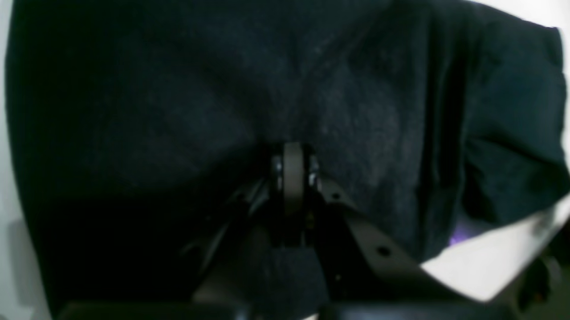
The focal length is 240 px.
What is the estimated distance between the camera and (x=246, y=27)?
12.1 cm

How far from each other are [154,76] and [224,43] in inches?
1.42

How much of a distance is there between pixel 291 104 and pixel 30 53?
0.110 metres

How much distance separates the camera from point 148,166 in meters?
0.108

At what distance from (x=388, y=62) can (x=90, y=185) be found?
0.175m

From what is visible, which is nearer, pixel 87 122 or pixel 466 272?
pixel 87 122

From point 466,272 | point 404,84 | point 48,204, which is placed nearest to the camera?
point 48,204

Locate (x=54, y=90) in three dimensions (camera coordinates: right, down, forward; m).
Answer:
(-0.096, -0.030, 0.098)

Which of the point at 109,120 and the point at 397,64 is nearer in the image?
the point at 109,120

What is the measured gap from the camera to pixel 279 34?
0.420 feet

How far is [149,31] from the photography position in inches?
4.27

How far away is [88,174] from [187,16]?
3.27 inches

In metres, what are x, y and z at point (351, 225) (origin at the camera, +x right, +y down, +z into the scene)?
(0.018, 0.018, 0.070)

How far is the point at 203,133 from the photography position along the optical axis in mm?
115

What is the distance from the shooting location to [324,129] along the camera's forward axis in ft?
0.433

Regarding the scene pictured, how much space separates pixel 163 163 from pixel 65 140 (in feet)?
0.128

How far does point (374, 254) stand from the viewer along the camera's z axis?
0.061 meters

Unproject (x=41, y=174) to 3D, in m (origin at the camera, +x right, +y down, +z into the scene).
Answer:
(-0.102, 0.005, 0.098)

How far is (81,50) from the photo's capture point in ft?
0.328

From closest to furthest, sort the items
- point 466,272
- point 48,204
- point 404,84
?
point 48,204 → point 404,84 → point 466,272

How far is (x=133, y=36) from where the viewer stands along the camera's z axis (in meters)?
0.107

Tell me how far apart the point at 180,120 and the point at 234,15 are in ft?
0.189
